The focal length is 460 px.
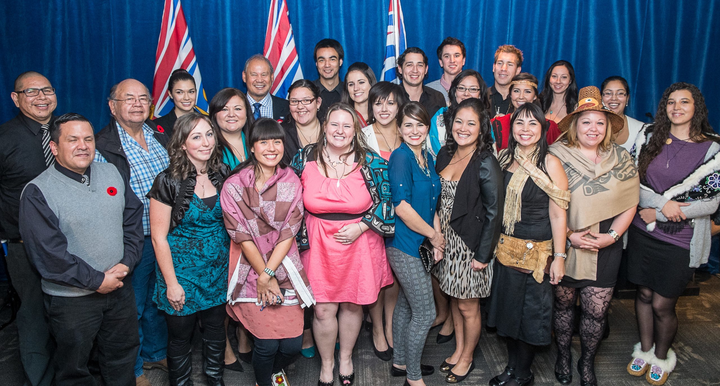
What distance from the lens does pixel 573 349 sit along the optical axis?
3.15m

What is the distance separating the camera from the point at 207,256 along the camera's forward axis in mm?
2426

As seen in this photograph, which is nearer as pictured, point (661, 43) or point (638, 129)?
point (638, 129)

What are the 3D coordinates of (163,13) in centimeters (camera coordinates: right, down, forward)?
(-174, -160, 411)

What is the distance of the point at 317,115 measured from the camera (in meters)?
3.39

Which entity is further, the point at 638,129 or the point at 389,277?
the point at 638,129

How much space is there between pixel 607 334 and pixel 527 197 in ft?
5.29

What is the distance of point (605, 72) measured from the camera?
4617 millimetres

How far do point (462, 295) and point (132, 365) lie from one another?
5.94ft

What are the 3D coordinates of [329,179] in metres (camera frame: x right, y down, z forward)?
(-0.16, -0.07, 2.46)

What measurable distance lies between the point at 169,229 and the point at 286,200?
0.60 metres

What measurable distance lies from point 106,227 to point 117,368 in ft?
2.53

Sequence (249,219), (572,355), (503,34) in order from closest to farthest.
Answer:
(249,219) → (572,355) → (503,34)

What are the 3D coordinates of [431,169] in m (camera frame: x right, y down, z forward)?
(0.41, -0.13, 2.62)

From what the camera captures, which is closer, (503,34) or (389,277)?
(389,277)

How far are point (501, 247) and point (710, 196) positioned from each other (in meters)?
1.27

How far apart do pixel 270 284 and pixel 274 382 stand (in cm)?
69

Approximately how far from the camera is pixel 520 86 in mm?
3211

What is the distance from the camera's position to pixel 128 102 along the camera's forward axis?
2695mm

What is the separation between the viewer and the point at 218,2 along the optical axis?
4.31 metres

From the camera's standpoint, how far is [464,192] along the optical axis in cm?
246

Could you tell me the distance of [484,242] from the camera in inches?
96.8

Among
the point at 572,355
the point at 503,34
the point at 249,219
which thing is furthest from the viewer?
the point at 503,34
